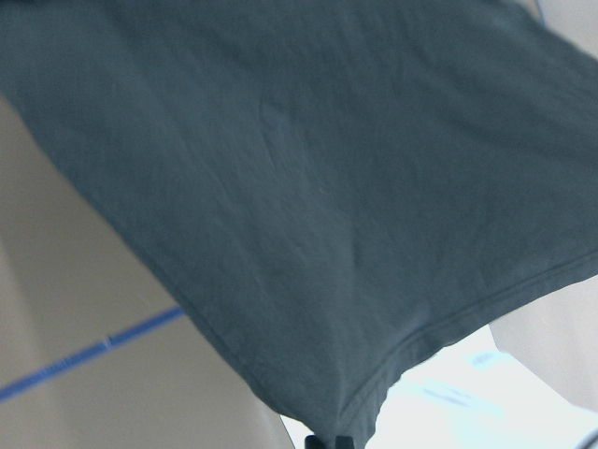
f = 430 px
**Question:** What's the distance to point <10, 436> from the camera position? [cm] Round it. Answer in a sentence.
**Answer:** Point <10, 436> lies at roughly 33 centimeters from the camera.

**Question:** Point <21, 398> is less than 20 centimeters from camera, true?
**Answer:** No

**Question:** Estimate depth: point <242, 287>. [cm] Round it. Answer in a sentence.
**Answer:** From the viewpoint of this photo, point <242, 287> is 25 centimeters away.

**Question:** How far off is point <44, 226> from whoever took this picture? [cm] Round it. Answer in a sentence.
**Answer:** The distance from the camera to point <44, 226> is 35 centimeters.

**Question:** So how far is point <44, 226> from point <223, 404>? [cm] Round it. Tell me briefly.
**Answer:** Straight-line distance, point <44, 226> to point <223, 404>: 21 centimeters.

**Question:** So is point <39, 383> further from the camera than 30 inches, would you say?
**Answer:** No

